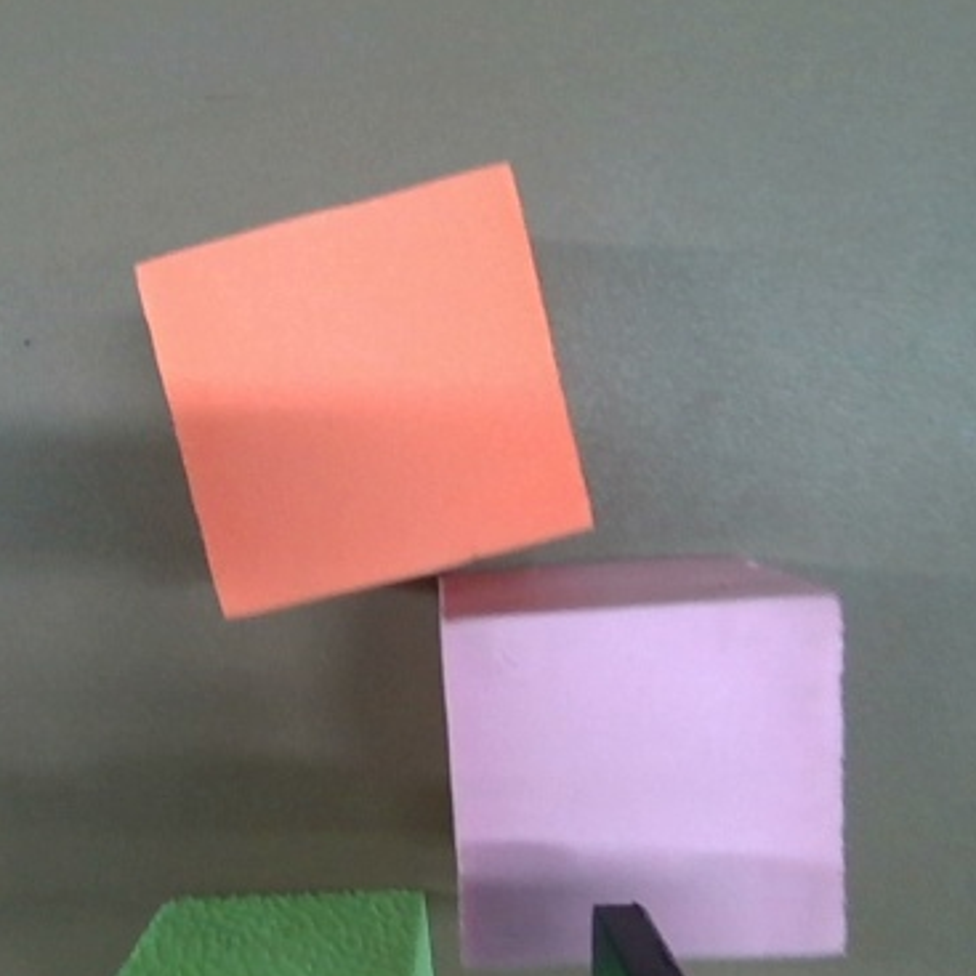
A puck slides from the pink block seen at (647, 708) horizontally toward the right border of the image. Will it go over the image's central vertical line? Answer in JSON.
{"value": "no"}
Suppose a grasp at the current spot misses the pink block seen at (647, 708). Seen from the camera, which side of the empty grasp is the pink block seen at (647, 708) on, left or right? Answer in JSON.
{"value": "right"}
